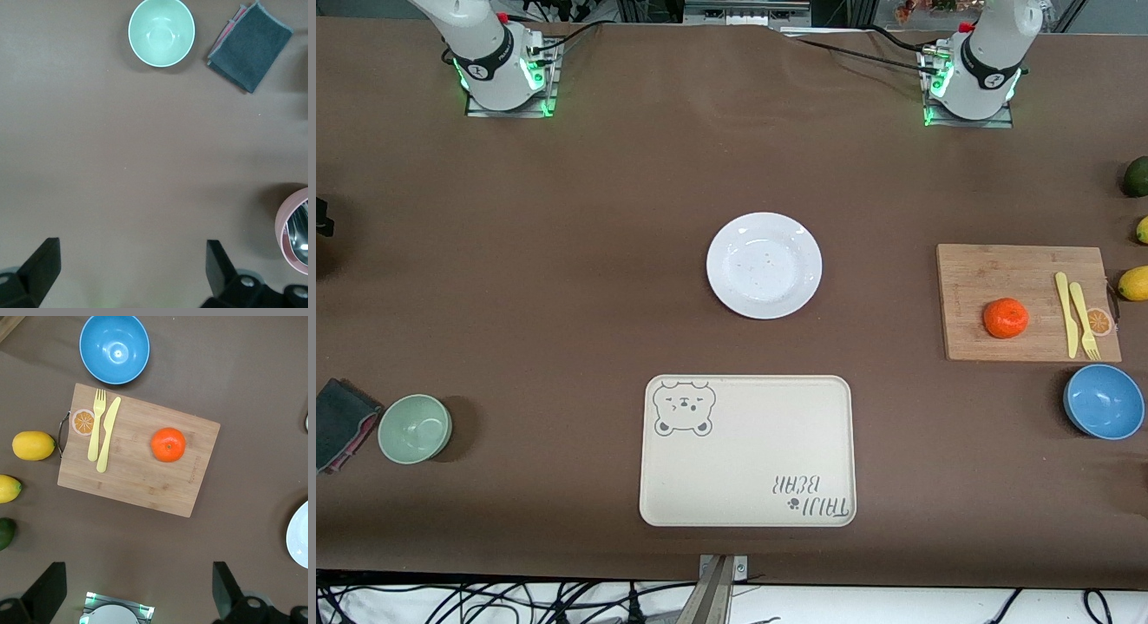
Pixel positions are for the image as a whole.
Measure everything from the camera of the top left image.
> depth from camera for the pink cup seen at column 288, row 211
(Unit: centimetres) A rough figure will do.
~49 centimetres
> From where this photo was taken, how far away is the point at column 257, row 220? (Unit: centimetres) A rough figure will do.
~59 centimetres
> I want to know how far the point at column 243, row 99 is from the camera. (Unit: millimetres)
~522 millimetres
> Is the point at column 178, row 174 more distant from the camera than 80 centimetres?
No
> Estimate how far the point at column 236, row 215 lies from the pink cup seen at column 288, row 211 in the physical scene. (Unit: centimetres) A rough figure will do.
~12 centimetres
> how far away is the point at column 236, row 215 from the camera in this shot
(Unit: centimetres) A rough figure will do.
~58 centimetres
